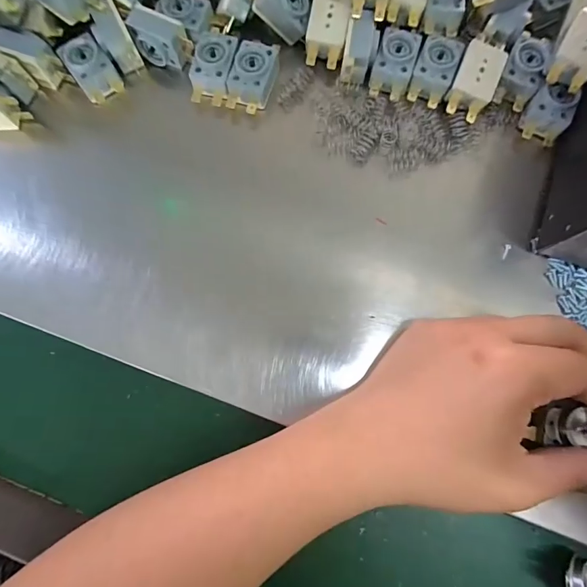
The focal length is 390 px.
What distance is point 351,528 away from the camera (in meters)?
0.25

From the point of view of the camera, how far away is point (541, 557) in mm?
248

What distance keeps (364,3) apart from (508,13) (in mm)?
99

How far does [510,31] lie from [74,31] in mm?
299

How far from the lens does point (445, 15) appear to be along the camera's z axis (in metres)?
0.27

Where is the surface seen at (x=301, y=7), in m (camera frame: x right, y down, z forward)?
(0.005, -0.197, 0.271)

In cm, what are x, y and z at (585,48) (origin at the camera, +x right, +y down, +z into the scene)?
(18.2, -15.3, 24.4)

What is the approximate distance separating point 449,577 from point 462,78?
1.052ft

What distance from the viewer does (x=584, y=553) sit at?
0.798ft

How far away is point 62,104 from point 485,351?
339 millimetres

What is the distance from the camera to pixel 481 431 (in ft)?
0.56

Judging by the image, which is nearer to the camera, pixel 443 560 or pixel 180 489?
pixel 180 489

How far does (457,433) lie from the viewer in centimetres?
17.5

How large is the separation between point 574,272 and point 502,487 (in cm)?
15.4

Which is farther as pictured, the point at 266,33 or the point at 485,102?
the point at 266,33

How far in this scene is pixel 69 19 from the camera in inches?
10.61

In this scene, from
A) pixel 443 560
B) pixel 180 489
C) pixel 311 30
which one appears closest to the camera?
pixel 180 489

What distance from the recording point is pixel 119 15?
0.885 ft

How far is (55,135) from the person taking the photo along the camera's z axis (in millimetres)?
306

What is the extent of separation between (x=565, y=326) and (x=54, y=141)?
0.37 meters

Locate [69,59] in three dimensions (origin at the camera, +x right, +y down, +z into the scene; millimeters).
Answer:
(-152, -159, 267)

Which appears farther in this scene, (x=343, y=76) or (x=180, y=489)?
(x=343, y=76)

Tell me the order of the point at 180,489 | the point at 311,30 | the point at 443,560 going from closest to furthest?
the point at 180,489 < the point at 443,560 < the point at 311,30
